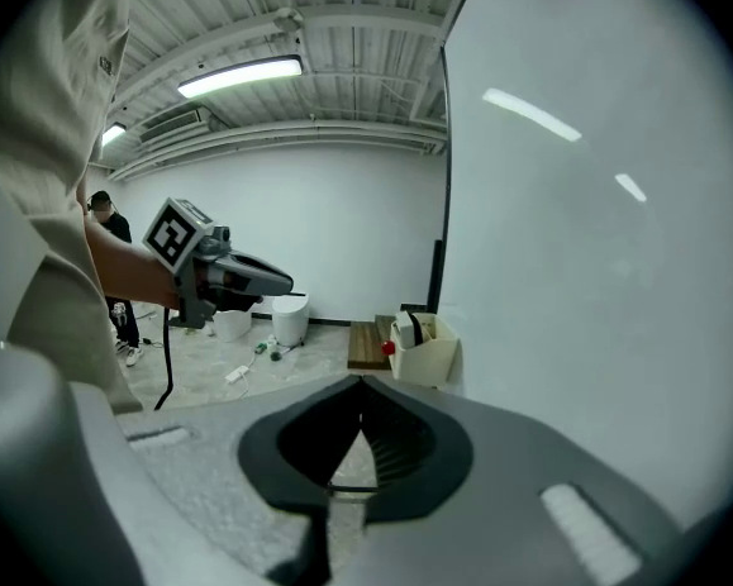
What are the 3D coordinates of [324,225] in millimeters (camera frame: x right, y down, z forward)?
(-547, -878, 2370)

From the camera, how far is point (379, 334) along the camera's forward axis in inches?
86.70

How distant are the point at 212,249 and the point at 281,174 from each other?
2682 millimetres

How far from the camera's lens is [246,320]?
7.076 feet

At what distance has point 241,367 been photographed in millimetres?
1503

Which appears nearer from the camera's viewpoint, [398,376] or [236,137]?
[398,376]

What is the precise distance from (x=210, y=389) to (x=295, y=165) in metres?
2.689

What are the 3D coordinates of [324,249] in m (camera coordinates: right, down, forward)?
(-0.554, -0.569, 2.447)

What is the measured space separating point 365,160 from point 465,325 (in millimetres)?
2632

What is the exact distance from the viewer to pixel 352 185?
7.444ft

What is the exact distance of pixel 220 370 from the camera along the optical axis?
4.705ft

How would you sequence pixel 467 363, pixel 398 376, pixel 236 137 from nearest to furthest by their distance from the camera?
pixel 467 363
pixel 398 376
pixel 236 137

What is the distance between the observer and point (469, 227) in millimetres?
291

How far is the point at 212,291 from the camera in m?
0.208

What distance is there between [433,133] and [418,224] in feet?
3.845

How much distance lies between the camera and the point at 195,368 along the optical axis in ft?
4.436

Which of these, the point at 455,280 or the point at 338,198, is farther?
the point at 338,198

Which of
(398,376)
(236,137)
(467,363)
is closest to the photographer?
(467,363)

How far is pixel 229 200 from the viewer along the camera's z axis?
2.183 metres

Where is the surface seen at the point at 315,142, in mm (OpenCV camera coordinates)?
(-649, -1934, 1997)

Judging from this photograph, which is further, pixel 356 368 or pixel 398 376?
pixel 356 368

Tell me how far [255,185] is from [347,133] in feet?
4.660

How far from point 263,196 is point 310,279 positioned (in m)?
1.318
